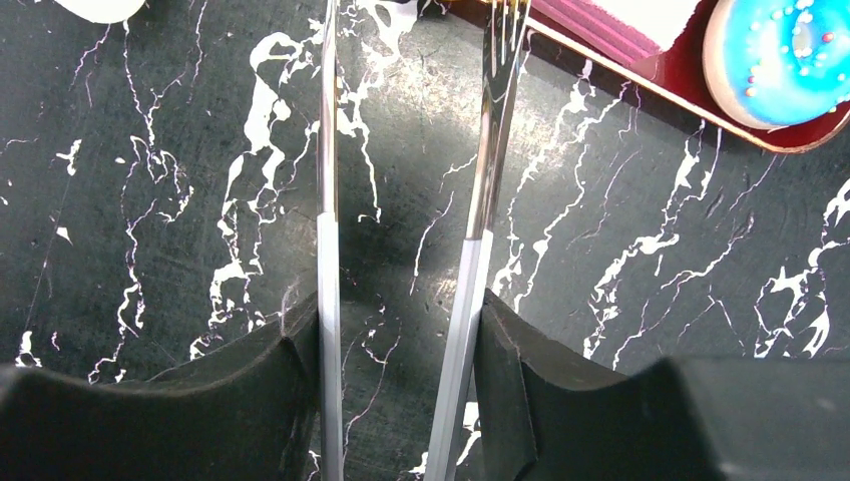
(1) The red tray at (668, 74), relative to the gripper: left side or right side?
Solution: right
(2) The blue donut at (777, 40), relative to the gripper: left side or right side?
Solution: right
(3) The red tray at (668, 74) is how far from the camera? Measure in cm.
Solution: 19.1 cm
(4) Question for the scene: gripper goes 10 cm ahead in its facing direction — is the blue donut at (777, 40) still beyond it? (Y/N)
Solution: N
